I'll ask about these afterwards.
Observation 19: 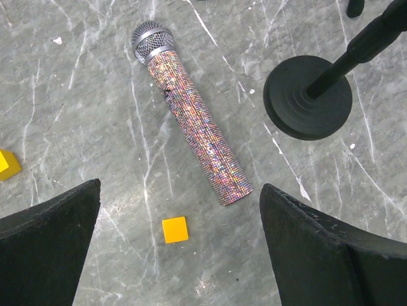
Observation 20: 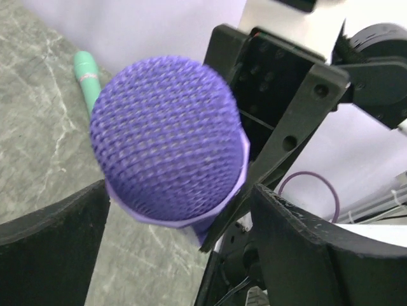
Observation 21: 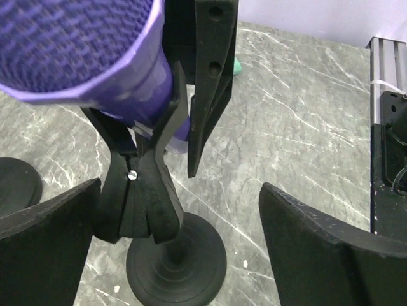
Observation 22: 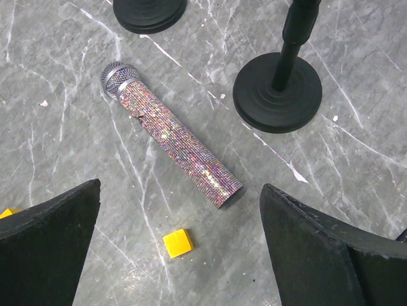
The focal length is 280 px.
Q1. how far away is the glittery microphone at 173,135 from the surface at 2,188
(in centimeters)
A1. About 24.9 cm.

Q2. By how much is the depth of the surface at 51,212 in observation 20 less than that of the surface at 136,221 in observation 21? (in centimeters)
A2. 3.4 cm.

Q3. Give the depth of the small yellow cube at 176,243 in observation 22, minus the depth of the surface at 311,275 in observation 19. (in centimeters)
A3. 20.4 cm.

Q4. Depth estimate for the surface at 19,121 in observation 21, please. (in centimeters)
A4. About 41.4 cm.

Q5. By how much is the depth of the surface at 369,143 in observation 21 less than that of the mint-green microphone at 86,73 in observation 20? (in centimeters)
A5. 7.3 cm.

